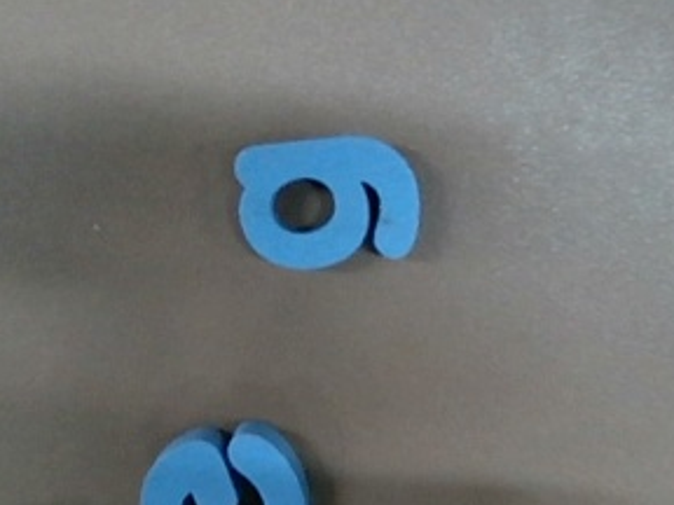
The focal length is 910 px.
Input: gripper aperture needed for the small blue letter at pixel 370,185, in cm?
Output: Approximately 2.3 cm.
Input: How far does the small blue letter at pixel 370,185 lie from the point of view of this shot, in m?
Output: It's roughly 0.166 m from the lens.
